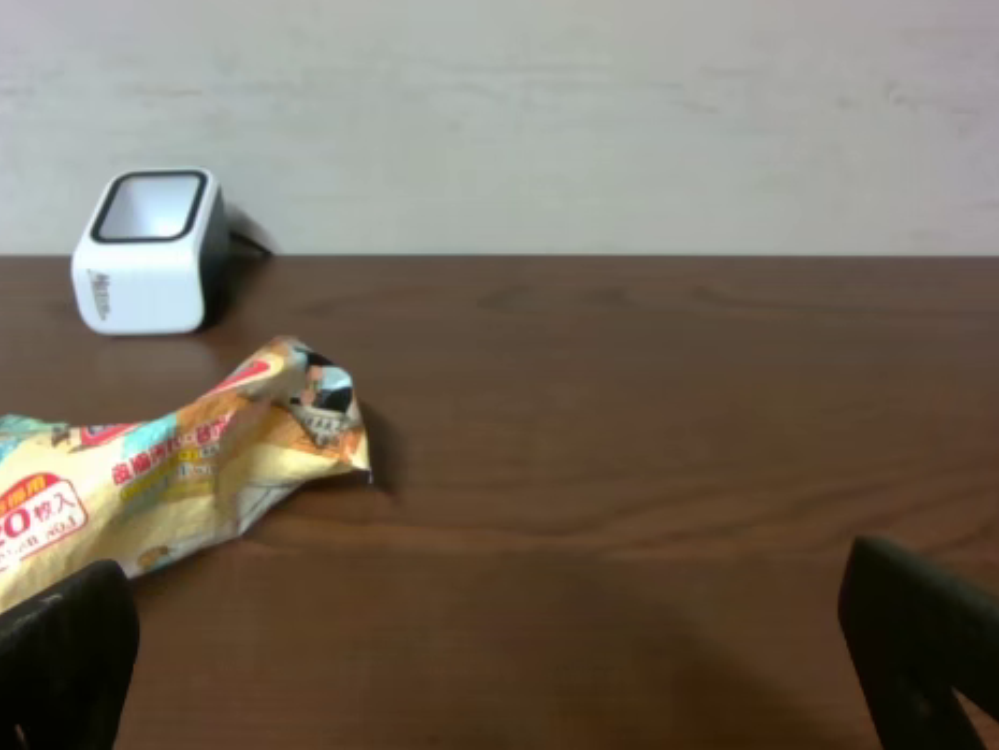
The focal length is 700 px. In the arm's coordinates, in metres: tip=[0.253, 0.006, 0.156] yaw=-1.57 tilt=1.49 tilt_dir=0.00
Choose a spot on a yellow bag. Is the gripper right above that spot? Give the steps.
Yellow bag: at (136, 493)
Going straight down, the gripper lands: below the picture
Error right in the picture ≈ -0.136 m
Error up in the picture ≈ 0.149 m
Picture right, in the arm's axes = (cos(yaw), sin(yaw)) = (cos(-1.57), sin(-1.57)) = (0.001, -1.000)
Picture up, in the arm's axes = (-sin(yaw), cos(yaw)) = (1.000, 0.001)
Move = error right × picture right + error up × picture up = -0.136 × (0.001, -1.000) + 0.149 × (1.000, 0.001) = (0.149, 0.136) m
New position = tip + move = (0.253, 0.006) + (0.149, 0.136) = (0.402, 0.142) m
Distance to move = √(0.149² + 0.136²) = 0.202 m
Lined up (within 0.02 m)? 0.202 ≥ 0.02, so no
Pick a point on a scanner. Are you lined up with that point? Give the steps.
Scanner: at (151, 250)
Going straight down, the gripper lands: below the picture
Error right in the picture ≈ -0.218 m
Error up in the picture ≈ 0.373 m
Picture right, in the arm's axes = (cos(yaw), sin(yaw)) = (cos(-1.57), sin(-1.57)) = (0.001, -1.000)
Picture up, in the arm's axes = (-sin(yaw), cos(yaw)) = (1.000, 0.001)
Move = error right × picture right + error up × picture up = -0.218 × (0.001, -1.000) + 0.373 × (1.000, 0.001) = (0.373, 0.218) m
New position = tip + move = (0.253, 0.006) + (0.373, 0.218) = (0.626, 0.224) m
Distance to move = √(0.373² + 0.218²) = 0.432 m
Lined up (within 0.02 m)? 0.432 ≥ 0.02, so no
